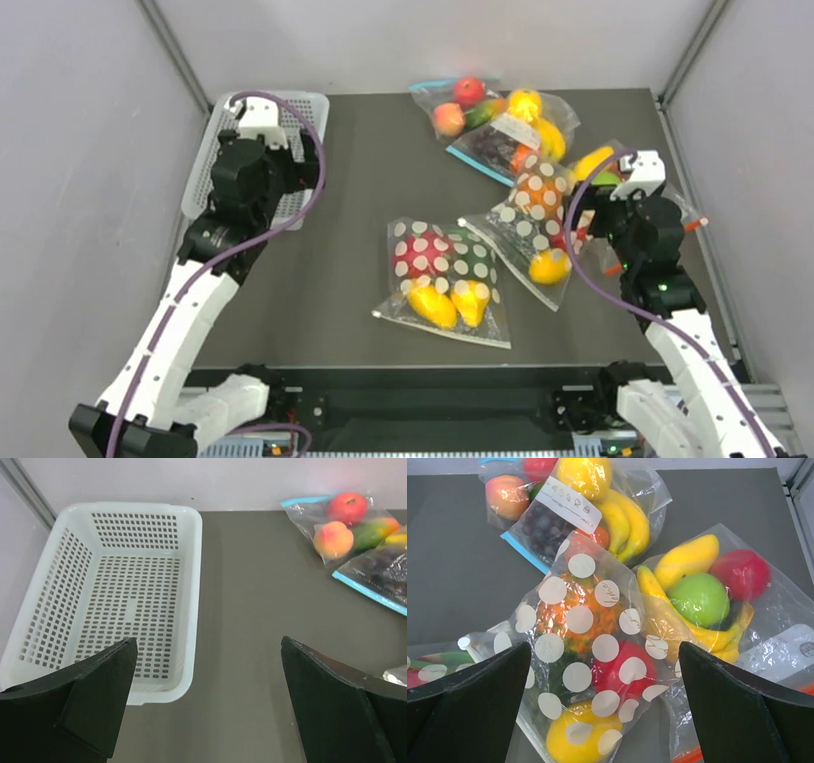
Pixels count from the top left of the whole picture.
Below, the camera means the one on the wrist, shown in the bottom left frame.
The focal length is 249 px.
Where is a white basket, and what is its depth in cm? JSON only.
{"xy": [195, 585], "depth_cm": 38.8}
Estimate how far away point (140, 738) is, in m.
0.393
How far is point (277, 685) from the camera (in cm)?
43.1
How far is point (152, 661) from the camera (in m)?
0.438
